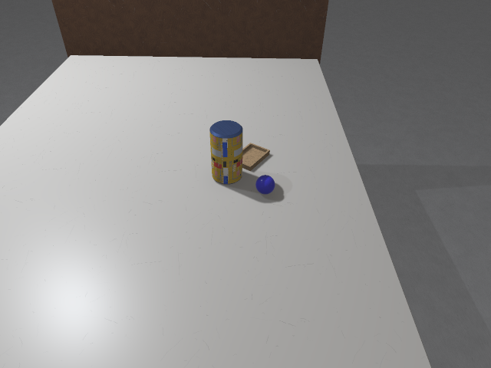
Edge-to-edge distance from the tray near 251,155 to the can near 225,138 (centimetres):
1.1cm
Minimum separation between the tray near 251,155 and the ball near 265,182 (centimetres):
5.8cm
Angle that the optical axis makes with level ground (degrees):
39°
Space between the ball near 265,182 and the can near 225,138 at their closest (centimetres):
4.3cm
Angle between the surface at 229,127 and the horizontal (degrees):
0°
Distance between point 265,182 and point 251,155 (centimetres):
14.7cm
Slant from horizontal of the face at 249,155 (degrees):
0°
